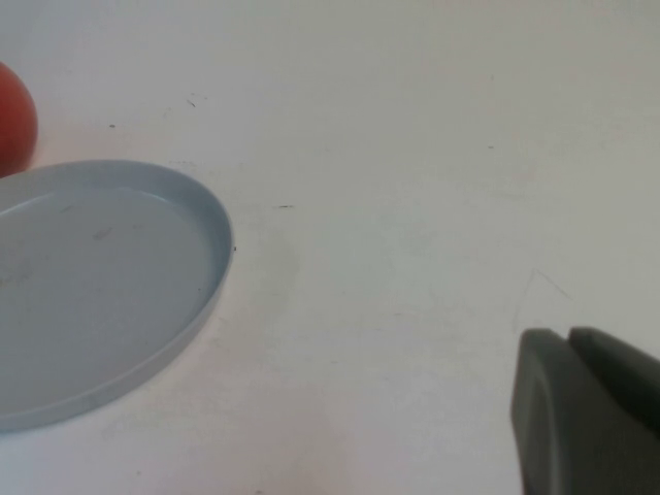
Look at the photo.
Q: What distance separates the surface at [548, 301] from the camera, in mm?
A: About 306 mm
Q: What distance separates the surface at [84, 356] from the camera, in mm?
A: About 282 mm
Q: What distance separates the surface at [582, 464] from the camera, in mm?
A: About 72 mm
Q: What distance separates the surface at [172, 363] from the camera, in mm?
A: About 280 mm
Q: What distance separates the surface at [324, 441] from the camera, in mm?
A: About 250 mm
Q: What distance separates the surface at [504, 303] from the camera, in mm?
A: About 305 mm
